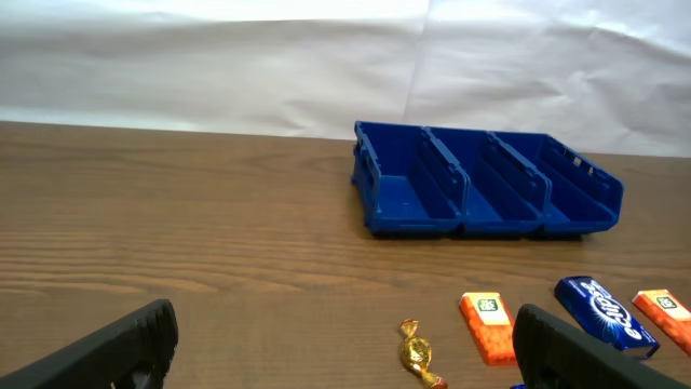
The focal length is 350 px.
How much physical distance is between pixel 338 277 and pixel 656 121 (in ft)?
2.405

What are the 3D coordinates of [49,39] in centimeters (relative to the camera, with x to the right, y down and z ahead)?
(-41.4, -22.4, 49.7)

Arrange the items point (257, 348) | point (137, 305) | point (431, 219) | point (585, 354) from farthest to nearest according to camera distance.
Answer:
point (431, 219) > point (137, 305) > point (257, 348) > point (585, 354)

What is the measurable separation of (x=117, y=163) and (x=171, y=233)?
18.6 centimetres

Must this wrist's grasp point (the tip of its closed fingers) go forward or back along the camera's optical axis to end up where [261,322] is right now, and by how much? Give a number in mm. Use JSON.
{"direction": "forward", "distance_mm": 193}

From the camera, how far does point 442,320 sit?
1.027 ft

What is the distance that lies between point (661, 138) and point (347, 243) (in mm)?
725

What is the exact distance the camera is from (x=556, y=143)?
19.24 inches

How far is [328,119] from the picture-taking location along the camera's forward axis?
595 millimetres

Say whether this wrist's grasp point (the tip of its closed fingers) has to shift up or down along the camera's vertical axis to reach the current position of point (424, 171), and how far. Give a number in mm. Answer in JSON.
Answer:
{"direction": "up", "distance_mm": 68}

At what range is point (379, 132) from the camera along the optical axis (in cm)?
48.5

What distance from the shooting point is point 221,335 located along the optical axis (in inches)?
10.86

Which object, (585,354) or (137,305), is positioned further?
(137,305)

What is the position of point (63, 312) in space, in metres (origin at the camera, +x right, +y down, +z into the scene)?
(-0.218, 0.093, 0.276)

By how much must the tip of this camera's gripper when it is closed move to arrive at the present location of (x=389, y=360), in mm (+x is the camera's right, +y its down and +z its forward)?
(40, 93, 177)

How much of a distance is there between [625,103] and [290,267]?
69.1 centimetres

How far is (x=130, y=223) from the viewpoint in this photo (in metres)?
0.377

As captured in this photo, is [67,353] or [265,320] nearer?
[67,353]

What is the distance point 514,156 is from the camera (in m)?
0.436

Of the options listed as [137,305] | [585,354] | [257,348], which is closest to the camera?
[585,354]

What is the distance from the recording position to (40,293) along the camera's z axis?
0.289 metres

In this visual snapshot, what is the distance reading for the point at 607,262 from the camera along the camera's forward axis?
16.09 inches

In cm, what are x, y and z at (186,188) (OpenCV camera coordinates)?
(-19.3, -0.9, 44.4)

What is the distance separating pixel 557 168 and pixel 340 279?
355 mm

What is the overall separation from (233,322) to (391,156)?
0.317 m

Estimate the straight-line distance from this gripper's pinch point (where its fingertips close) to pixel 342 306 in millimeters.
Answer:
227
